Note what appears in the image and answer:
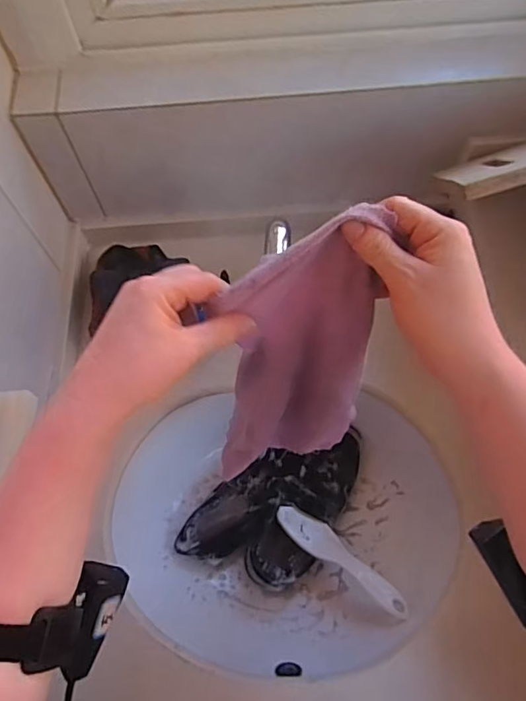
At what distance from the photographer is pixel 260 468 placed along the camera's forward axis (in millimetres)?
779

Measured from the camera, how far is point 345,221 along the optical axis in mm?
323

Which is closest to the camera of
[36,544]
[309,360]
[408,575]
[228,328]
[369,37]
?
[36,544]

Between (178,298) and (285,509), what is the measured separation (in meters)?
0.472

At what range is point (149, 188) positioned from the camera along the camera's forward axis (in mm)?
702

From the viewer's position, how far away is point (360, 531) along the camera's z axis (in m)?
0.747

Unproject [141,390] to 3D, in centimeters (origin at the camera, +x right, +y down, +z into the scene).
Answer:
(-7.5, 2.5, 32.2)

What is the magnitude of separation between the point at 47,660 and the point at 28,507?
0.316 ft

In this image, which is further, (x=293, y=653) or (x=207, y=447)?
(x=207, y=447)

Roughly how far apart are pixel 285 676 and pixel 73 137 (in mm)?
662

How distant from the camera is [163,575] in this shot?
0.690 metres

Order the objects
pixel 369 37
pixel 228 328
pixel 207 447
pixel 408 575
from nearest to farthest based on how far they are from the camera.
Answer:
pixel 228 328 → pixel 369 37 → pixel 408 575 → pixel 207 447

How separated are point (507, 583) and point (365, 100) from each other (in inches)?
20.19

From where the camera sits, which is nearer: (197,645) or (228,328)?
(228,328)

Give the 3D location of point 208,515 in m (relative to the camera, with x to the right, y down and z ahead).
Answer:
(-0.078, 0.237, 0.746)

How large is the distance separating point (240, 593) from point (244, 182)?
1.823 ft

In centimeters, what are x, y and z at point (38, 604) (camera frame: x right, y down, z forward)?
(-13.2, 15.0, 30.5)

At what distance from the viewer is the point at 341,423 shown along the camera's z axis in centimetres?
50.8

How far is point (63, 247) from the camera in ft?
2.365

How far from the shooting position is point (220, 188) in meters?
0.703

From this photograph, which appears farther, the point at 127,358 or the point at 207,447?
the point at 207,447

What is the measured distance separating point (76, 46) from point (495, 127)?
1.658 ft

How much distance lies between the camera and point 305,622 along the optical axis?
67.1 cm
